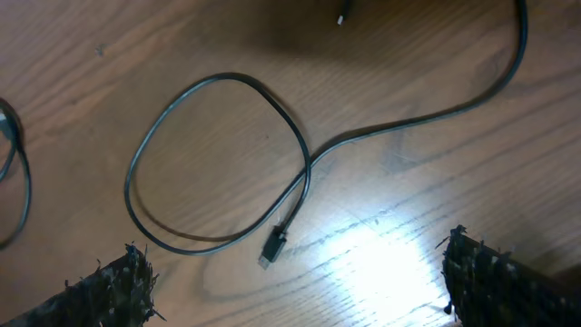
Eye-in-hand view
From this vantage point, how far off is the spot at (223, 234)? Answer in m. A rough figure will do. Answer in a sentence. The spot at (223, 234) is at a depth of 0.29 meters.
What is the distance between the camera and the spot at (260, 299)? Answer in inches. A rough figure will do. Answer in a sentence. The estimated depth of the spot at (260, 299) from the camera is 12 inches.
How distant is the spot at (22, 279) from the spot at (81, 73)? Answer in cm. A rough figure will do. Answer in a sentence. Taking depth into account, the spot at (81, 73) and the spot at (22, 279) are 26 centimeters apart.
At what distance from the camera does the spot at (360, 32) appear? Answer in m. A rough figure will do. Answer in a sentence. Looking through the camera, the spot at (360, 32) is about 0.25 meters away.
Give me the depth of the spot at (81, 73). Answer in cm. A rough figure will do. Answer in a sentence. From the lens, the spot at (81, 73) is about 29 centimeters away.
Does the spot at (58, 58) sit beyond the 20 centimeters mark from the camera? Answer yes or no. yes
